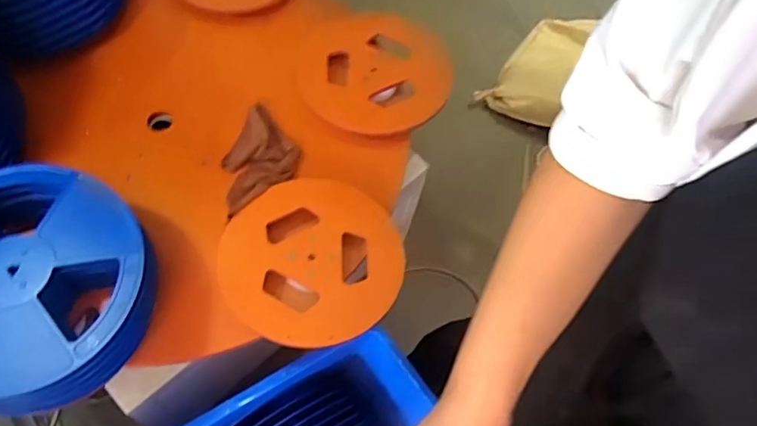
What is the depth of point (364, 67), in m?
0.92
